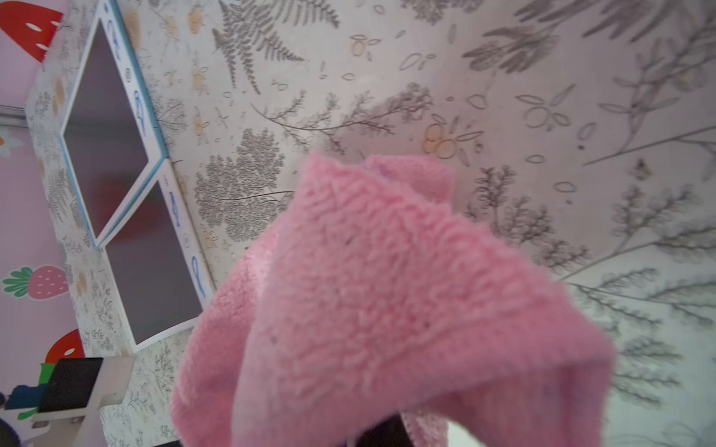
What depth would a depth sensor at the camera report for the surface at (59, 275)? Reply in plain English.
Somewhere near 0.534 meters.
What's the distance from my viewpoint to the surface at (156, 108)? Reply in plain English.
Its depth is about 0.260 meters.
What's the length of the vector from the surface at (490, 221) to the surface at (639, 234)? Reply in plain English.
I get 0.051 meters.
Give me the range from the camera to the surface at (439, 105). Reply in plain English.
Roughly 0.126 meters.
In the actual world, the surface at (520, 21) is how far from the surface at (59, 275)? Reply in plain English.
0.840 meters
